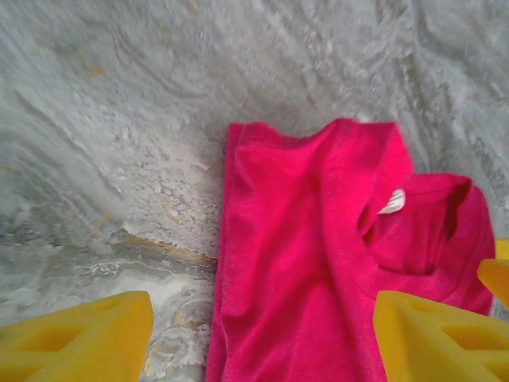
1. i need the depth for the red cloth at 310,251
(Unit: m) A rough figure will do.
The camera is 0.18 metres from the red cloth at 310,251.
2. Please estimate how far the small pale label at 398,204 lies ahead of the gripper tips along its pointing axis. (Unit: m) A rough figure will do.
0.13 metres from the fingertips.
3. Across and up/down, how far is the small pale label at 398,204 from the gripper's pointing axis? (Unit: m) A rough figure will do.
The alignment correction needed for the small pale label at 398,204 in the gripper's frame is 0.10 metres right and 0.03 metres down.
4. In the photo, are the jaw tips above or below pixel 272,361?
In the photo, the jaw tips are above pixel 272,361.
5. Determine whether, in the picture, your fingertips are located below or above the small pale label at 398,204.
In the picture, the fingertips are below the small pale label at 398,204.
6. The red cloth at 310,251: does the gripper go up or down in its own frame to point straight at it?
For pointing at the red cloth at 310,251, the required vertical shift in gripper coordinates is down.
